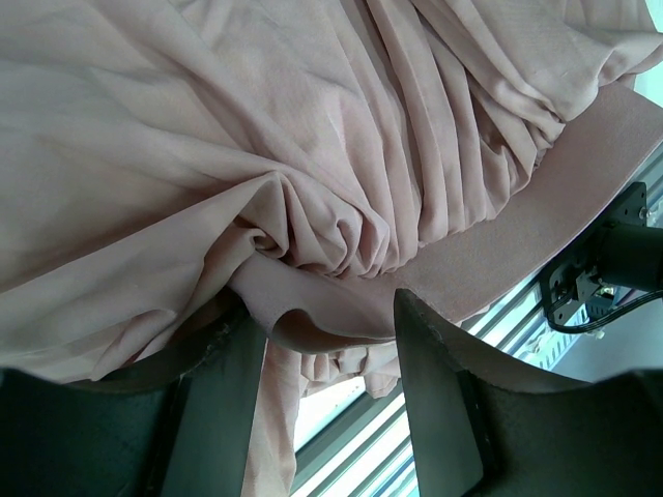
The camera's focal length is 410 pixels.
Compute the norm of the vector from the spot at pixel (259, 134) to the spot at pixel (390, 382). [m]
0.185 m
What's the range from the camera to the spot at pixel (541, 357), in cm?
40.5 cm
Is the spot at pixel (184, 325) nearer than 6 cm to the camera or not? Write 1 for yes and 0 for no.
0
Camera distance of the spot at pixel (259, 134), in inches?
5.2 in
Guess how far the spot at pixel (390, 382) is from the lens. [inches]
10.2 in
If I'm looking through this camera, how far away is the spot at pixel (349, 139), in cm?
15.4 cm
